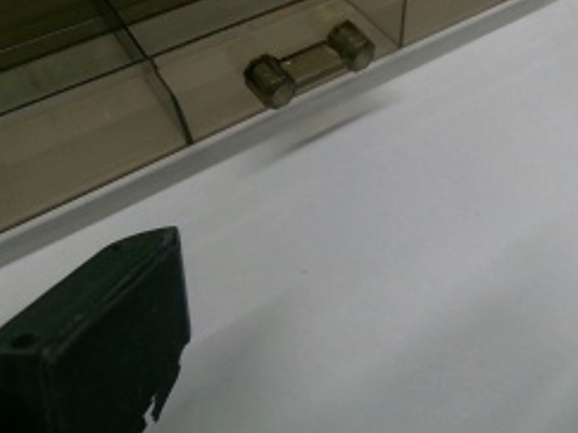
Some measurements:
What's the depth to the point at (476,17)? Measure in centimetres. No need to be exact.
Roughly 17 cm.
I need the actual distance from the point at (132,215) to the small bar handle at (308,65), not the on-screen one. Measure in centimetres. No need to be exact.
My estimate is 6 cm.
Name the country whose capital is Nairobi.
Kenya
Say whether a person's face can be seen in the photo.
No, there is no face in view.
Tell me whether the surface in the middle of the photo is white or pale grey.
Yes, it is.
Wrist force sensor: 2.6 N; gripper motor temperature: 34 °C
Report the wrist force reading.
2.6 N
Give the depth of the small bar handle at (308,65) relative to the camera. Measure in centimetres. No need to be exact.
About 14 cm.
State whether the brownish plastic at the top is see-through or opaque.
See-through
